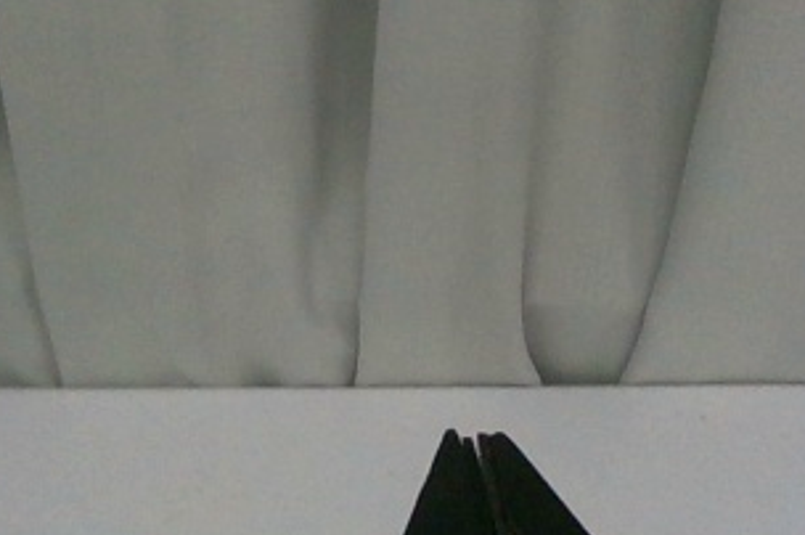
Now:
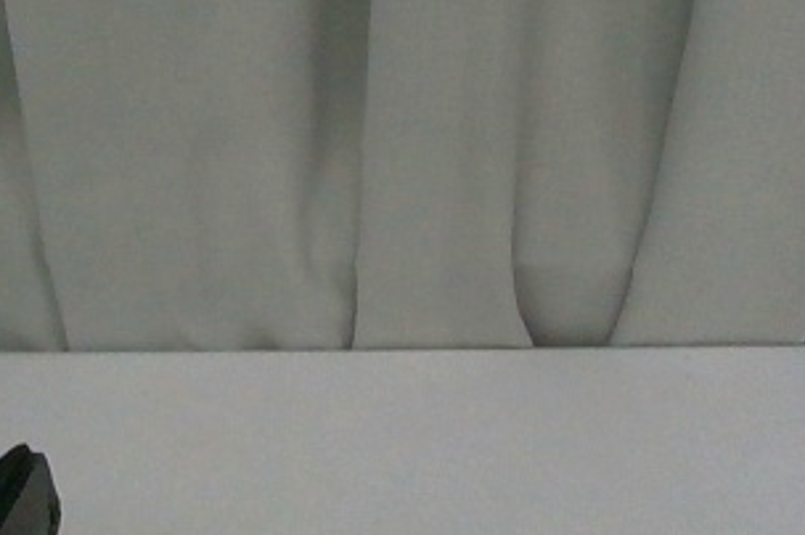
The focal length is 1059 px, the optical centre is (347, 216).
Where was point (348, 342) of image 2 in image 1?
[350, 380]
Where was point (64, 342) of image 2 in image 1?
[58, 379]
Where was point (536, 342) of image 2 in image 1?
[544, 381]
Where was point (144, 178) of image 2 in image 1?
[138, 214]
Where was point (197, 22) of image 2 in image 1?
[192, 55]
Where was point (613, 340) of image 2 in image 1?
[624, 378]
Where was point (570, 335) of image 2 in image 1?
[581, 372]
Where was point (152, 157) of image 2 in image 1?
[146, 193]
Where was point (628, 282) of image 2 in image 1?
[642, 319]
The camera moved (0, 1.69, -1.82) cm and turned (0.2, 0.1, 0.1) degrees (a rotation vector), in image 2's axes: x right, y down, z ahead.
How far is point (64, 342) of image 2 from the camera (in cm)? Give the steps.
Match in image 1: (58, 379)
Lens distortion: small
Without the rotation = (58, 379) rotated by (-0.2, -0.1, -0.1) degrees = (56, 383)
Parallax in y = 383 - 342 = 41 px
Pixels from centre = 383 - 216 = 167 px
Depth = (focal length * move down - pixels from centre * move ahead) / parallax = (1059 * 1.69 - 167 * (-1.82)) / 41 = (1789.71 - (-303.94)) / 41 = 2093.65 / 41 = 51.1 cm
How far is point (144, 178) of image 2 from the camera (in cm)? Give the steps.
Match in image 1: (138, 214)
Lens distortion: small
Without the rotation = (138, 214) rotated by (-0.2, -0.1, -0.1) degrees = (136, 218)
Parallax in y = 218 - 178 = 40 px
Pixels from centre = 218 - 216 = 2 px
Depth = (focal length * move down - pixels from centre * move ahead) / parallax = (1059 * 1.69 - 2 * (-1.82)) / 40 = (1789.71 - (-3.64)) / 40 = 1793.35 / 40 = 44.8 cm
